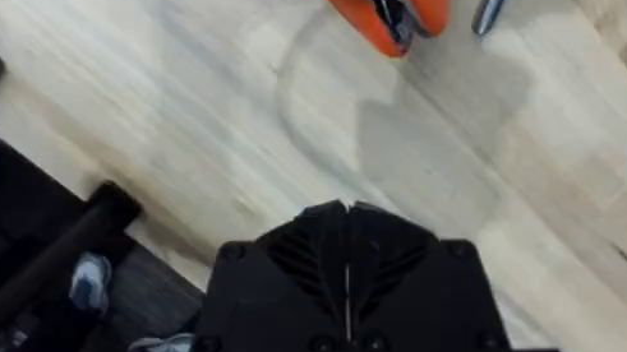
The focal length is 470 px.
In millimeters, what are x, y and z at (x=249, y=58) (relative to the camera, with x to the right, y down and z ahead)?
(-55, -103, 412)

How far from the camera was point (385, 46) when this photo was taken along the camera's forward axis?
33.1 cm

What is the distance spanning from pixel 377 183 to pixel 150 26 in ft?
0.800

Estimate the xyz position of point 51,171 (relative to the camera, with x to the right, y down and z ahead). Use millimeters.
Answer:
(-260, -4, 483)

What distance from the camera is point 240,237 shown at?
0.488 m

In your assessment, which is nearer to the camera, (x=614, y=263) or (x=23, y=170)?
(x=614, y=263)

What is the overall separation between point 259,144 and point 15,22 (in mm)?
235

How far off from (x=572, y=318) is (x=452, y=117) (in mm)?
260

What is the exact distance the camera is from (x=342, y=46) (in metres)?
0.397

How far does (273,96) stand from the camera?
1.386 ft

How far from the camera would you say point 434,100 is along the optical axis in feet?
1.324

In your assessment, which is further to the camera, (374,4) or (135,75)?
(135,75)

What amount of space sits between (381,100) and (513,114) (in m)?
0.117

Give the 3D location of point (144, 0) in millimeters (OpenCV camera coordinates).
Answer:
(-141, -148, 405)

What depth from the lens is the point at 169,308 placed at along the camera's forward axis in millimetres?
1692

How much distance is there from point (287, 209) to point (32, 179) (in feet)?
4.316

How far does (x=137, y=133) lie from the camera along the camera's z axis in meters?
0.454

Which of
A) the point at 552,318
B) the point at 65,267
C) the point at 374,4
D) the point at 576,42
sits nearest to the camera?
the point at 374,4

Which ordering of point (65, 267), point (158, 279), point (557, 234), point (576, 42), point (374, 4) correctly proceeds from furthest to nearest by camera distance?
point (158, 279)
point (557, 234)
point (65, 267)
point (576, 42)
point (374, 4)

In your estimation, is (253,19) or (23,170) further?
(23,170)

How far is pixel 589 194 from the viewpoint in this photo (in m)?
0.418

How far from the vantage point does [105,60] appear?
43.0 centimetres

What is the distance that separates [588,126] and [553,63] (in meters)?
0.067
